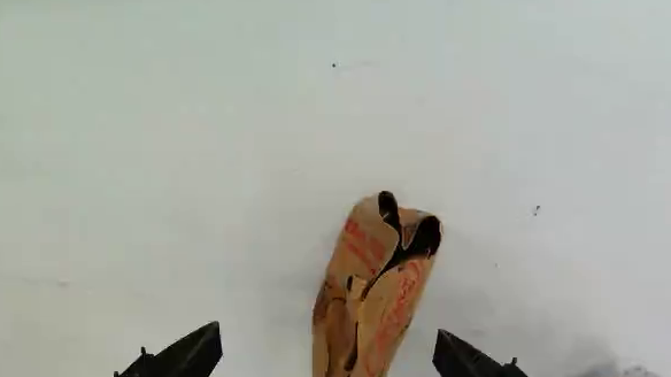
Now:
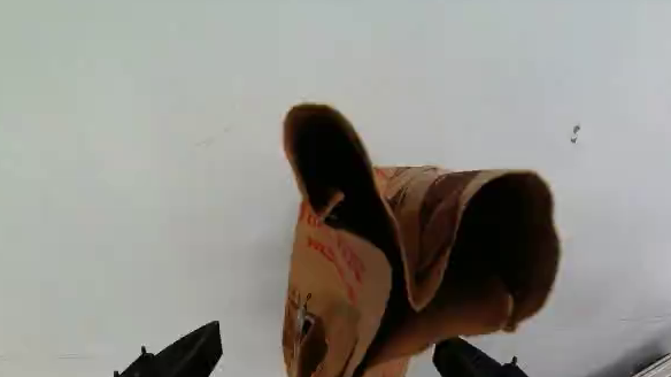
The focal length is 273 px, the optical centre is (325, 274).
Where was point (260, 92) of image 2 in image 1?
[335, 148]
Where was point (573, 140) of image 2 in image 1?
[535, 214]
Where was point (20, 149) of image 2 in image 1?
[167, 149]
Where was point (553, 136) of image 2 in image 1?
[520, 209]
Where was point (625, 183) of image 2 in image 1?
[569, 249]
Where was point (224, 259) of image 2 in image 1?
[284, 249]
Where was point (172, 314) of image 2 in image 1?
[236, 281]
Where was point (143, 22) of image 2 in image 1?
[273, 93]
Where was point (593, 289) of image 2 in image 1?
[541, 322]
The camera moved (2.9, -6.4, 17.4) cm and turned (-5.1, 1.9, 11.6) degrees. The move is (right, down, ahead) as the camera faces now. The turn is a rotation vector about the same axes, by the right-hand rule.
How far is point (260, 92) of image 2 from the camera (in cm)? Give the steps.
In image 1: (335, 148)
Lens distortion: small
With the camera's turn undone = (335, 148) rotated by (5.1, -1.9, -11.6) degrees = (297, 119)
Parallax in x = 297 − 260 = 37 px
Pixels from centre = 297 − 325 = -28 px
Depth = (focal length × move right − pixels from centre × move ahead) ÷ parallax = (273 × 2.9 − (-28) × 17.4) ÷ 37 = (791.7 − (-487.2)) ÷ 37 = 1278.9 ÷ 37 = 34.6 cm
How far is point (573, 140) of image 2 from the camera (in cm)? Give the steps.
In image 1: (535, 214)
Lens distortion: too large to triangulate
Estimated depth ≈ 33.6 cm
